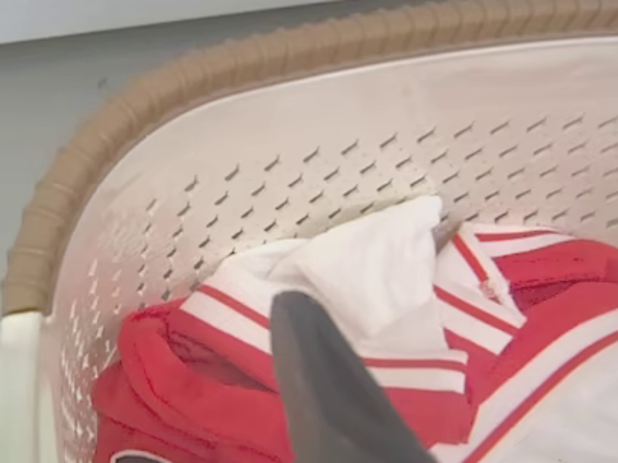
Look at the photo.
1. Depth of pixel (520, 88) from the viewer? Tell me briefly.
25.6cm or so.
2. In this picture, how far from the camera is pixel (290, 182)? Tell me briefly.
The camera is 26.9cm from pixel (290, 182).
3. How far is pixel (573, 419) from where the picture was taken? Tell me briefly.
Approximately 29.0cm.
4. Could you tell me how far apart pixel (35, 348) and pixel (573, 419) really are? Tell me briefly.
It's about 20.5cm.
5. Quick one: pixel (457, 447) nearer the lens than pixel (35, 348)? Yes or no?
no
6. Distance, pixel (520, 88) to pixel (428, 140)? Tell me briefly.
3.3cm or so.
